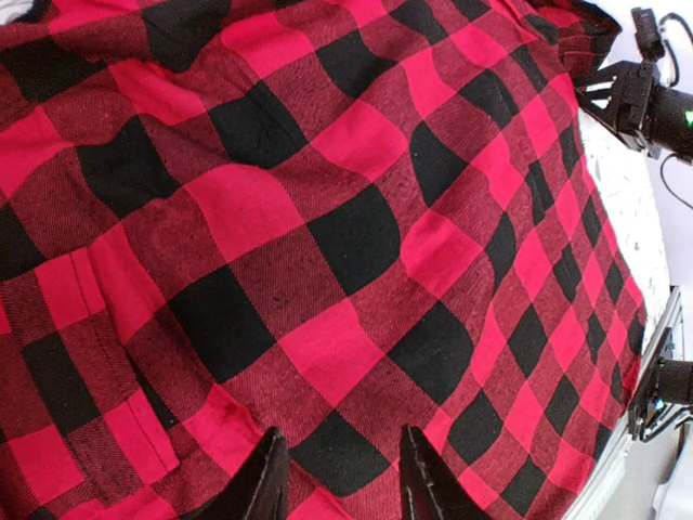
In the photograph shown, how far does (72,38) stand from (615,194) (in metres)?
0.489

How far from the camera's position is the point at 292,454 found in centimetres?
14.4

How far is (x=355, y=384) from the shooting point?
167 mm

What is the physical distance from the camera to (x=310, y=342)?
0.543ft

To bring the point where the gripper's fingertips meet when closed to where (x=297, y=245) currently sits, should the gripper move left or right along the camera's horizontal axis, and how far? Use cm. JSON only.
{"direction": "left", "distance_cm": 2.0}

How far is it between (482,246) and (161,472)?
19.8 centimetres

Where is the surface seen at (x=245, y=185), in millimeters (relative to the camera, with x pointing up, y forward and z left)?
(28, 143, 39)

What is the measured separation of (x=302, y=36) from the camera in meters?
0.173

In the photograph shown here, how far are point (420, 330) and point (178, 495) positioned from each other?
0.144 metres

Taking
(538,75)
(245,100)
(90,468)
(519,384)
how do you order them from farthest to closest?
(538,75) → (519,384) → (245,100) → (90,468)

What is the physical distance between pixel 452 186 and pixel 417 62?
82 millimetres

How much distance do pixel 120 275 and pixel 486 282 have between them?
0.184m

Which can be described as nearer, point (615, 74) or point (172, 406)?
point (172, 406)

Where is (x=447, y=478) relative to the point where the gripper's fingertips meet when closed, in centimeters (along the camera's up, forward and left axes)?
(0.5, -2.8, -2.2)

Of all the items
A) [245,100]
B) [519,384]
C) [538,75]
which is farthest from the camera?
[538,75]

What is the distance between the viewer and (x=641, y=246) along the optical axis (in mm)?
377

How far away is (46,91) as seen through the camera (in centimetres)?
12.0

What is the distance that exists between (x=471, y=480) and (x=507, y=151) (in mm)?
224

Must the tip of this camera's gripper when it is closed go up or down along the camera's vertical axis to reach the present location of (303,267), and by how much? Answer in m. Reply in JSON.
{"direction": "up", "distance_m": 0.046}

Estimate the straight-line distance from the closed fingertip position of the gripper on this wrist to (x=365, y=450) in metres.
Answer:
0.070

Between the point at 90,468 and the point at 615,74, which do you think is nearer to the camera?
the point at 90,468

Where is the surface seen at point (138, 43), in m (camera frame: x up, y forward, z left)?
(0.084, 0.115, 0.081)

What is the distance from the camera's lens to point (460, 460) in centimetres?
20.3

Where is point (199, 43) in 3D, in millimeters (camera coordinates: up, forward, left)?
(93, 137, 63)

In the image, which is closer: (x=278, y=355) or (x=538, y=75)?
(x=278, y=355)

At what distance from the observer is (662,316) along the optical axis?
0.415m

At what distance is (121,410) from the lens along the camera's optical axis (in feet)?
0.405
